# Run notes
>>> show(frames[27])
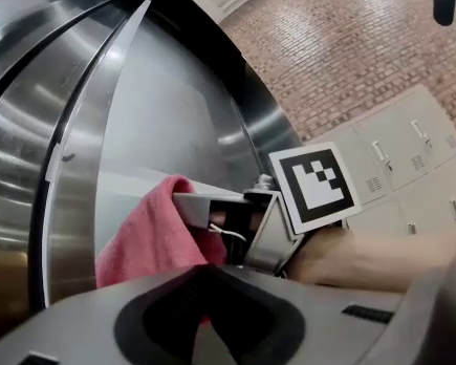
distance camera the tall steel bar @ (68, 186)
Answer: Around 10.9cm.
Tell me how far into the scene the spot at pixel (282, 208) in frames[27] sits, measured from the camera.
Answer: Around 12.2cm.
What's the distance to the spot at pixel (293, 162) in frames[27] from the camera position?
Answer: Around 12.9cm.
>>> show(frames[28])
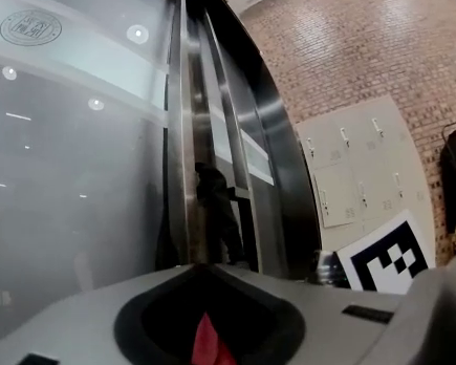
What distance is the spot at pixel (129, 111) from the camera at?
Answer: Around 25.1cm.
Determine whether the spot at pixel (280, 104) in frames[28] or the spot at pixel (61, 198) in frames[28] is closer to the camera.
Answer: The spot at pixel (61, 198) in frames[28].
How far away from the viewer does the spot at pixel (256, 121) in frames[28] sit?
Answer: Around 116.2cm.
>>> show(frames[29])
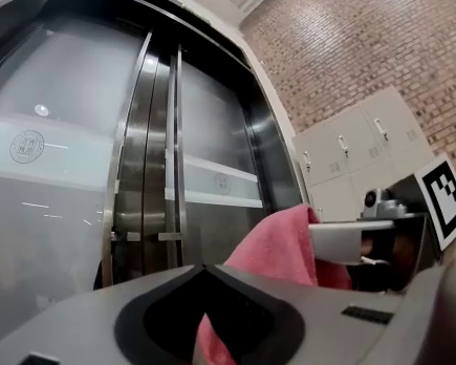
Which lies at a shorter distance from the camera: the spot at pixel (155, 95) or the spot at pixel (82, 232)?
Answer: The spot at pixel (82, 232).
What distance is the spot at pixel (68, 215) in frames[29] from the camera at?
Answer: Around 31.6cm.
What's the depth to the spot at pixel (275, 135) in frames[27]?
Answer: Around 83.2cm.
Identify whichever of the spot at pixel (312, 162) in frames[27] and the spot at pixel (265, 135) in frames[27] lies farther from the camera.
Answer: The spot at pixel (265, 135) in frames[27].
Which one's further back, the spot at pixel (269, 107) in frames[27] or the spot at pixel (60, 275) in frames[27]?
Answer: The spot at pixel (269, 107) in frames[27].
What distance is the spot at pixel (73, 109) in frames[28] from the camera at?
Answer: Around 15.8cm.
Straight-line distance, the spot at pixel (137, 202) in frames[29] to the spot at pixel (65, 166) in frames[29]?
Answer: Around 27.9cm.
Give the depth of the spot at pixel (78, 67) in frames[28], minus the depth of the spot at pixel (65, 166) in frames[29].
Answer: -17.7cm.
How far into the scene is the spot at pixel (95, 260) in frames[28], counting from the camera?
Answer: Around 15.0cm.
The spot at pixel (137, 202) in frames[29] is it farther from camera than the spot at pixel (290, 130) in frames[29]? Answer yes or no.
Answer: No.
